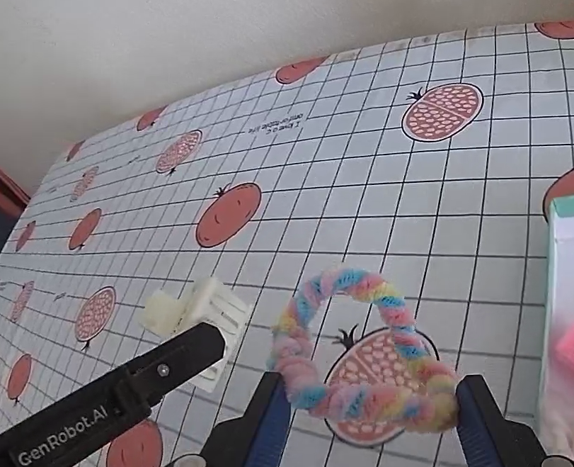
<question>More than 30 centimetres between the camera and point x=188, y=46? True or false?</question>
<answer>true</answer>
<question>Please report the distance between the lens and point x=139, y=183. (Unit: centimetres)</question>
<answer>53.7 centimetres</answer>
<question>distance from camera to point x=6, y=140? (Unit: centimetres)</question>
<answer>119.3 centimetres</answer>
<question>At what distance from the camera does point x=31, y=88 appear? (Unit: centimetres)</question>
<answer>86.7 centimetres</answer>
